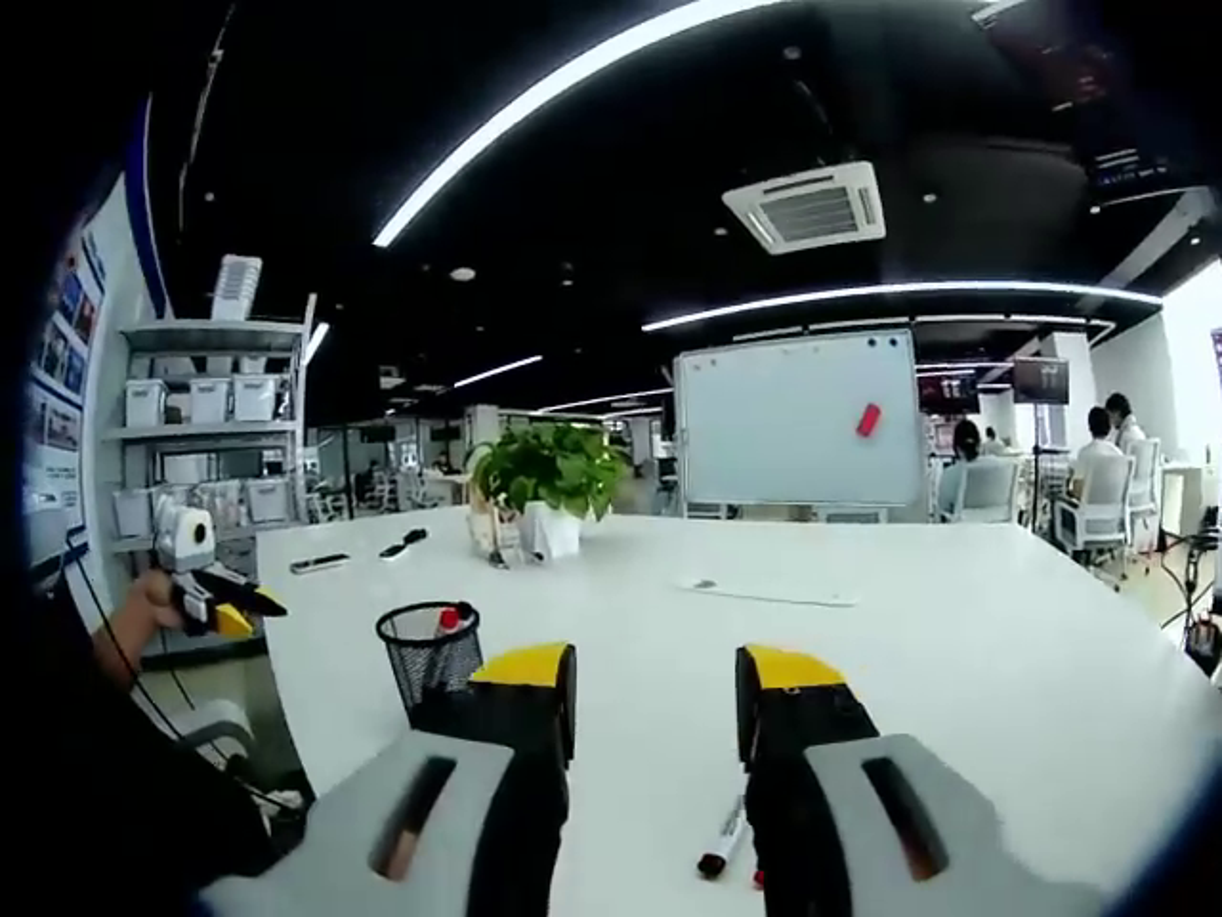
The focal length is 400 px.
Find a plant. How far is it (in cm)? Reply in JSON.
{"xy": [562, 467], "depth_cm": 79.4}
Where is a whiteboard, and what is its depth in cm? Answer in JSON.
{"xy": [770, 411], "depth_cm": 138.9}
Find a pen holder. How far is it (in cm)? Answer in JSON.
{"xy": [434, 658], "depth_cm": 23.7}
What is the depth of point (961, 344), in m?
4.270
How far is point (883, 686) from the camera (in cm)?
27.8
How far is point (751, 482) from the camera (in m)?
1.446
